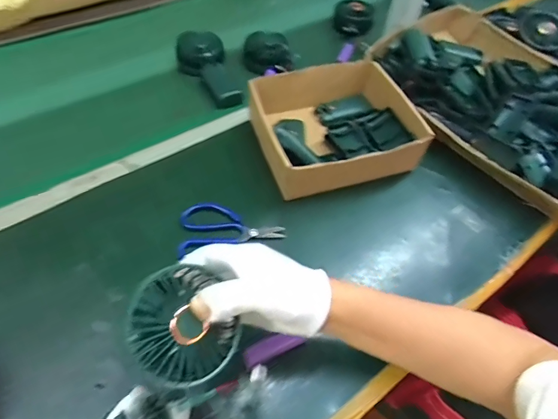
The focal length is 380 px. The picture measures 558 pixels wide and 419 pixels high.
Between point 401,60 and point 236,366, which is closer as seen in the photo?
point 236,366

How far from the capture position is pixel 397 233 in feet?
1.644

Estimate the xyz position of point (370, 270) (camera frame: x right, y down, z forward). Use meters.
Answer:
(0.112, 0.074, 0.461)

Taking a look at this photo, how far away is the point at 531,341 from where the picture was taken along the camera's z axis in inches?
14.49

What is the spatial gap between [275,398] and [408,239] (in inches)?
10.14

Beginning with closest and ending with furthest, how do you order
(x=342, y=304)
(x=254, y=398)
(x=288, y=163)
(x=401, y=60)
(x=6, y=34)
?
(x=342, y=304) → (x=254, y=398) → (x=288, y=163) → (x=401, y=60) → (x=6, y=34)

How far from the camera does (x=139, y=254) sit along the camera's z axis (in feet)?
1.582

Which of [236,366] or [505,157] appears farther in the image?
[505,157]

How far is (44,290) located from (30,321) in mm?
35

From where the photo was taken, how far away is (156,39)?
633 millimetres

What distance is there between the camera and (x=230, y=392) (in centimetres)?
37.1

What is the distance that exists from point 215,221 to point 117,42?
1.246 ft

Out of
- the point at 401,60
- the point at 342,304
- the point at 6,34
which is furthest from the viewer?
the point at 6,34

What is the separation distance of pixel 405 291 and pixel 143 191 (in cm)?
35.6

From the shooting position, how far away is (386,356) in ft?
1.168

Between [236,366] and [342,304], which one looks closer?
[342,304]

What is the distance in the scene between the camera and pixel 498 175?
538 millimetres

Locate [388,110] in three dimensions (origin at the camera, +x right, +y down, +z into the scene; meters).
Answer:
(0.167, -0.150, 0.575)

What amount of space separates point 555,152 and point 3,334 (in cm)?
73.3

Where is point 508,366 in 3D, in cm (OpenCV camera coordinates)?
(22.4, 15.4, 37.0)

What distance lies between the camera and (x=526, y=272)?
0.766 meters

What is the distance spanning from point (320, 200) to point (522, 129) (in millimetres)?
332

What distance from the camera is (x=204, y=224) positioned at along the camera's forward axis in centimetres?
47.8
